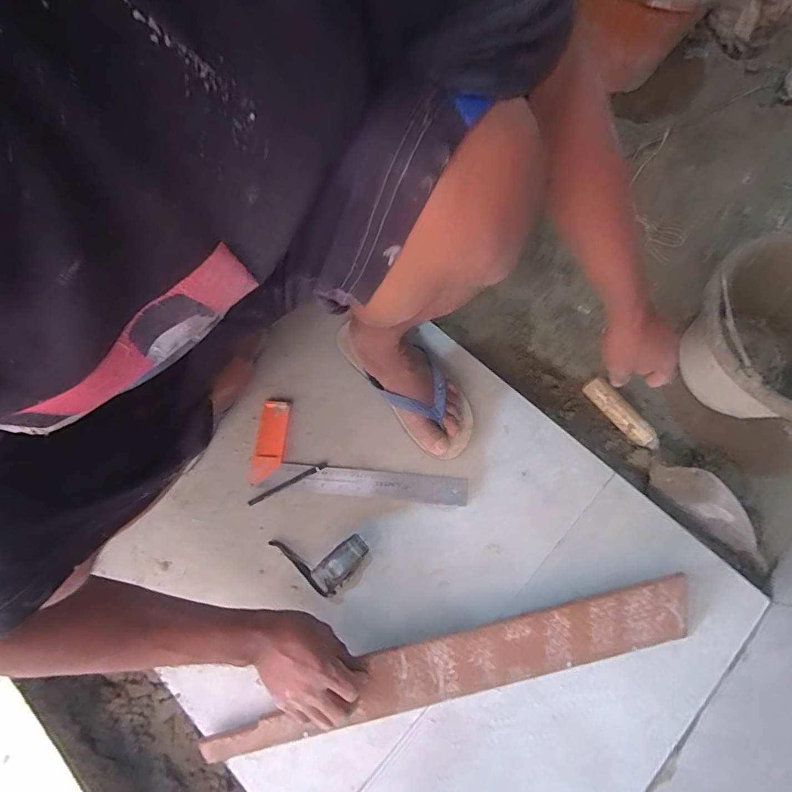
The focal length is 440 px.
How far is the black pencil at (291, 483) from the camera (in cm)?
61.7
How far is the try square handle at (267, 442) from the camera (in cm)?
63.5
